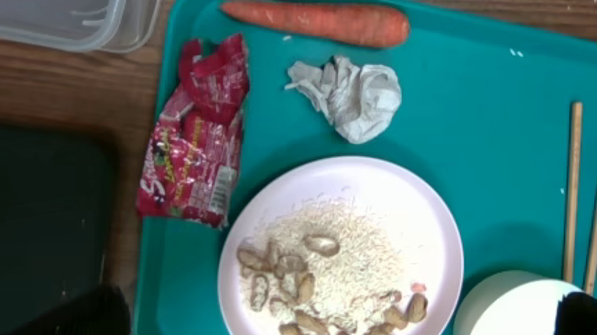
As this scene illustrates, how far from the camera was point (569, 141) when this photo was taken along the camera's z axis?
14.01 inches

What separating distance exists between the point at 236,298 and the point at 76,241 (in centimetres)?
11.7

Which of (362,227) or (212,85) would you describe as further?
(362,227)

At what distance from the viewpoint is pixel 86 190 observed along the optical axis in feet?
1.055

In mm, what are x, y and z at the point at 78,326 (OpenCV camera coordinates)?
(-38, 28, 84)

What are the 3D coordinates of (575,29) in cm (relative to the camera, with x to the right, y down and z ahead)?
(22.7, -11.3, 34.2)

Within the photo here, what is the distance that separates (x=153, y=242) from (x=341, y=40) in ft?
0.639

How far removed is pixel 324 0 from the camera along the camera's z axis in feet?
1.014

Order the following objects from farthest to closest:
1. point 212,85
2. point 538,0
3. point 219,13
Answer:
1. point 538,0
2. point 219,13
3. point 212,85

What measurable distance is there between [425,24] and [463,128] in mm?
86

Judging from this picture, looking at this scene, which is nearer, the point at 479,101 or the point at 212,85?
the point at 212,85

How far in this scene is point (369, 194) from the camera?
34.2cm

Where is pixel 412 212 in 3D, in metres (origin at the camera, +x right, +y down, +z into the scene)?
(0.089, 0.035, 0.345)

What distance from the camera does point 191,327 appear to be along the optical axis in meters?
0.355

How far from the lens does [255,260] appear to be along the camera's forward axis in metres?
0.340

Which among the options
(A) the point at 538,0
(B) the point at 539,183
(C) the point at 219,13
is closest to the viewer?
(C) the point at 219,13

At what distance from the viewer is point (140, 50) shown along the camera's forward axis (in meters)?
0.319

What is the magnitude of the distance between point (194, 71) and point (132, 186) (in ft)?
0.331

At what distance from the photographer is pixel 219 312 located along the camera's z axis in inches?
13.98

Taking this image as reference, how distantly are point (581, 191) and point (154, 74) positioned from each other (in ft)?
1.168

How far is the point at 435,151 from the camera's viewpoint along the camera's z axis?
34.7 centimetres

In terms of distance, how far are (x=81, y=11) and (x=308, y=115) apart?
0.548 ft

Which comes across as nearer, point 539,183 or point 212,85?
point 212,85
